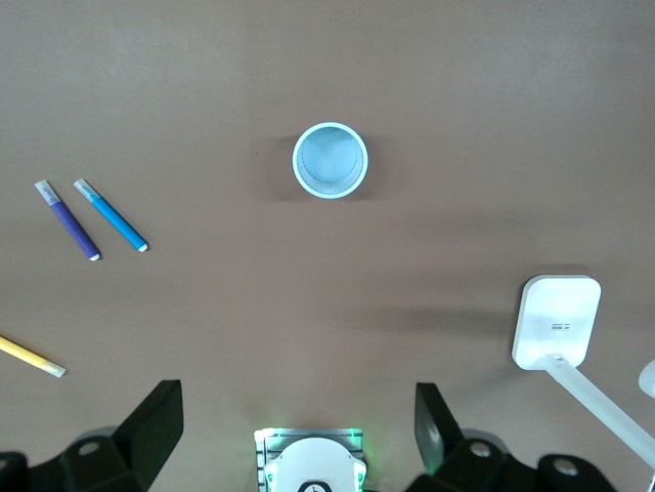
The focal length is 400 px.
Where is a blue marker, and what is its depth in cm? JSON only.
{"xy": [98, 202], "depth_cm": 57.5}
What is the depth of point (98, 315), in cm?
64.0
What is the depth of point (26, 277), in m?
0.618
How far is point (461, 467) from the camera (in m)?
0.098
